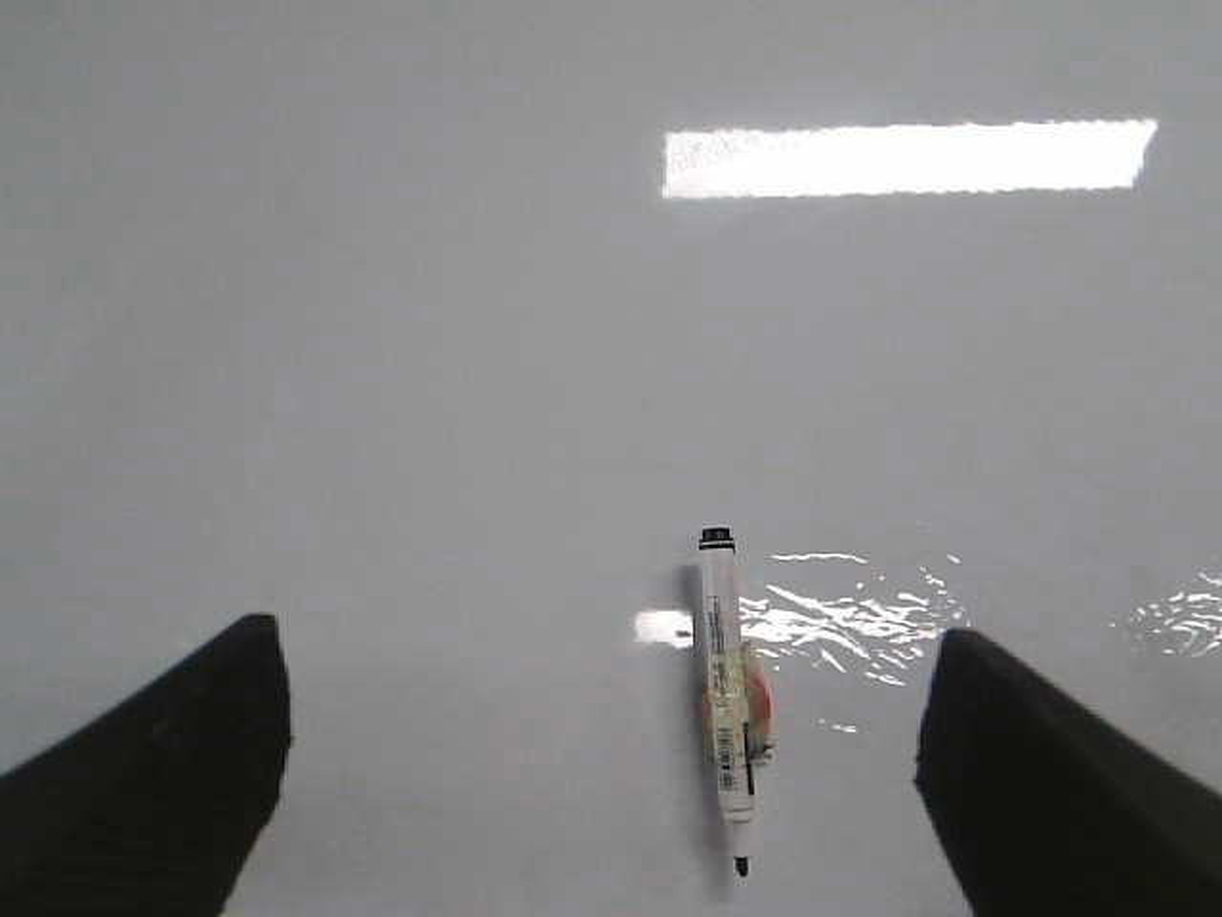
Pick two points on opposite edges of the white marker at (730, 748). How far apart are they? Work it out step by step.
Real size ≈ 13.9 cm
Edge pixels: (710, 528), (743, 876)
Size in pixels = √((743 − 710)² + (876 − 528)²) = 350 px
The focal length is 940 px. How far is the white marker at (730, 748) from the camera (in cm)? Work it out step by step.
Distance = focal length × real size / size in pixels = 940 × 13.9 / 350 = 37.3 cm
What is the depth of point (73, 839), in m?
0.069
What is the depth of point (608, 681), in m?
0.411
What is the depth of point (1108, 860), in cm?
7.8
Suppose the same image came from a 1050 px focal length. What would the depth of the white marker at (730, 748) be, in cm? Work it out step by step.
Distance = focal length × real size / size in pixels = 1050 × 13.9 / 350 = 41.7 cm
